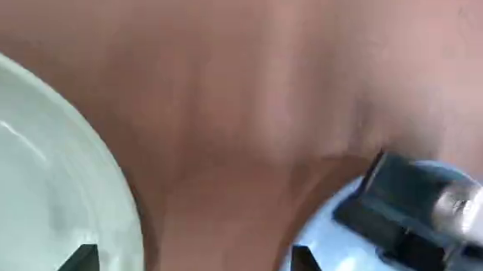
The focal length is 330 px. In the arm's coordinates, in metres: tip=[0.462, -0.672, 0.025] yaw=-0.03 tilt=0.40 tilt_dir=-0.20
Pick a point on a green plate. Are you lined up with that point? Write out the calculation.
Green plate: pixel (18, 166)
Going straight down, the gripper lands at: (178, 222)
Offset right in the image ~ -0.076 m
Offset up in the image ~ 0.041 m
Image right, in the arm's axes = (cos(yaw), sin(yaw)) = (cos(-0.03), sin(-0.03)) = (1.000, -0.030)
Image up, in the arm's axes = (-sin(yaw), cos(yaw)) = (0.030, 1.000)
Move = offset right * image right + offset up * image up = -0.076 * (1.000, -0.030) + 0.041 * (0.030, 1.000) = (-0.075, 0.043) m
Target = tip + move = (0.462, -0.672) + (-0.075, 0.043) = (0.387, -0.629) m
Length of the move = sqrt((-0.075)**2 + 0.043**2) = 0.086 m
Lined up (within 0.02 m)? 0.086 >= 0.02, so no
